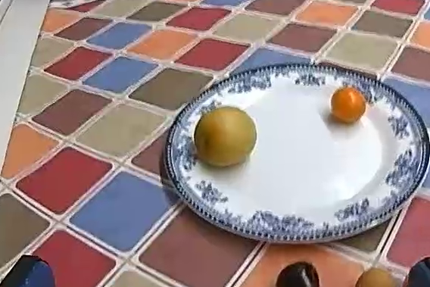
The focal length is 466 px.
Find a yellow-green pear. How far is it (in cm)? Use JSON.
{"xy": [226, 136], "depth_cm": 35.1}
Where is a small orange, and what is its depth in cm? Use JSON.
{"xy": [348, 104], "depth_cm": 39.0}
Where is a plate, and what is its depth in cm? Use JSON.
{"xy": [403, 142], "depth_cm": 36.5}
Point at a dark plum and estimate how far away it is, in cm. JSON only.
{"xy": [297, 283], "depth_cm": 26.2}
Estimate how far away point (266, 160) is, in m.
0.375
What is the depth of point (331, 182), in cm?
35.0
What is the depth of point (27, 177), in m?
0.391
